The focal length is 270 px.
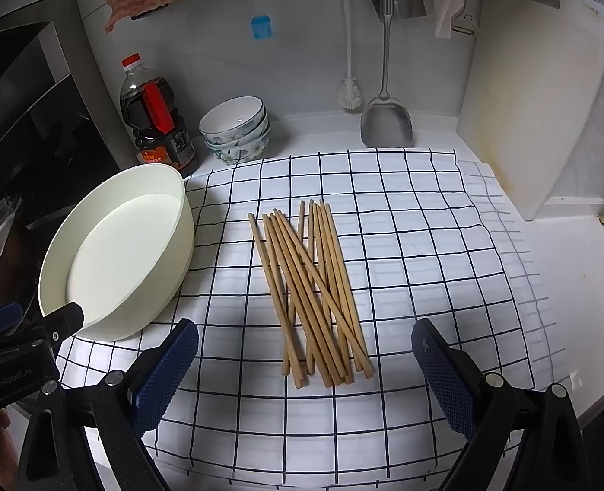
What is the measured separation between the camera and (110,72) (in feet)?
1.13

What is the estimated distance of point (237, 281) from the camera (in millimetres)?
321

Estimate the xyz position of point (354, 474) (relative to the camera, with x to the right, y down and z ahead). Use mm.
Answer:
(47, 207, 171)

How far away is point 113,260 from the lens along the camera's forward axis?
0.33 metres

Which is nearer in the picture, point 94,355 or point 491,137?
point 94,355

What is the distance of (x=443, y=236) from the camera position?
32.5 centimetres

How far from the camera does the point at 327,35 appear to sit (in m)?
0.35

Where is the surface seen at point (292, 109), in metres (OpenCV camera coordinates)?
(-0.020, -0.270, 0.479)

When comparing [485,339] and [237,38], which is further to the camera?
[237,38]

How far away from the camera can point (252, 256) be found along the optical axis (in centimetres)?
34.2

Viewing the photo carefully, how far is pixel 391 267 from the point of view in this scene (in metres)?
0.31

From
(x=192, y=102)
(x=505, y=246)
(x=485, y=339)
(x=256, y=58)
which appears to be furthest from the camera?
(x=192, y=102)

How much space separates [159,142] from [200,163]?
0.12m

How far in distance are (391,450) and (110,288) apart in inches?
15.59

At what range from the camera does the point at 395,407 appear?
8.35 inches

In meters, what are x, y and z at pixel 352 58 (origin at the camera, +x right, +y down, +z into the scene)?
(0.090, -0.338, 0.388)

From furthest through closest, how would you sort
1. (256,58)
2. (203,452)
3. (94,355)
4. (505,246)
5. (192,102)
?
(192,102)
(256,58)
(505,246)
(94,355)
(203,452)

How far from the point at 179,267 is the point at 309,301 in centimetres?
16.1

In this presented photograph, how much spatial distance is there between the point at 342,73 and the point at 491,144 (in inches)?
12.14

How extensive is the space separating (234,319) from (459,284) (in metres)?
0.27

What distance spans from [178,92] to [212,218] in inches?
11.19

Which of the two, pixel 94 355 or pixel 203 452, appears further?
pixel 94 355

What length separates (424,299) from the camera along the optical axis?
28.1cm
